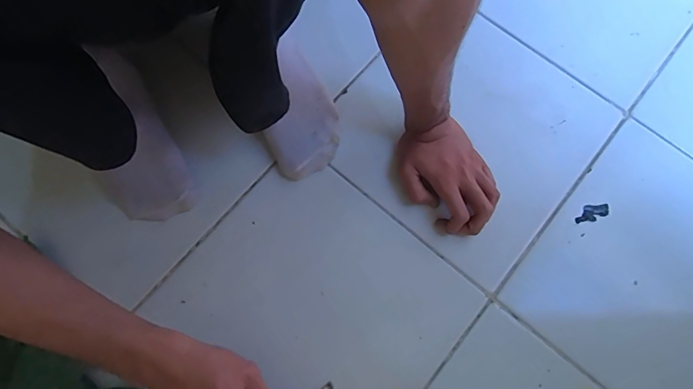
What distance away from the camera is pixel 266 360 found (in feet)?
1.608

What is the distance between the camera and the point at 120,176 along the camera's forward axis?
52.2 cm

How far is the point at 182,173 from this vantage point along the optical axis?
1.742 feet

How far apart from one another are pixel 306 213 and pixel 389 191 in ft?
0.340

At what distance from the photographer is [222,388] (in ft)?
1.279

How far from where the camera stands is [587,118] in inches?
21.59

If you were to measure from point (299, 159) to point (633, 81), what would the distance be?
1.451 feet

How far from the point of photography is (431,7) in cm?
28.3

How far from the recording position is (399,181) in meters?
0.527

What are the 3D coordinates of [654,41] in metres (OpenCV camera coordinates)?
(0.412, -0.205, 0.572)

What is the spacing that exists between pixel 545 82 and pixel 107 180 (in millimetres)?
560

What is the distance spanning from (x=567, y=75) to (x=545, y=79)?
2.7cm

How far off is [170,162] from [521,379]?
0.469m

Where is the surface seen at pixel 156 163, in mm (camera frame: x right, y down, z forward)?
(-224, -37, 527)

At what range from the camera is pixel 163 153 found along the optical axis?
53.1 centimetres

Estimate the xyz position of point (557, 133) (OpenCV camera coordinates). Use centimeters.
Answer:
(26.9, -7.8, 55.2)

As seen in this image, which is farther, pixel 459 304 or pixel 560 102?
pixel 560 102

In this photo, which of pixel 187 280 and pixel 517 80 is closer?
pixel 187 280

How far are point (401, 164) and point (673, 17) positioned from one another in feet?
1.440

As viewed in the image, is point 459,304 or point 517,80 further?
point 517,80

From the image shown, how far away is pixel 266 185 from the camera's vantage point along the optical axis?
0.544 m
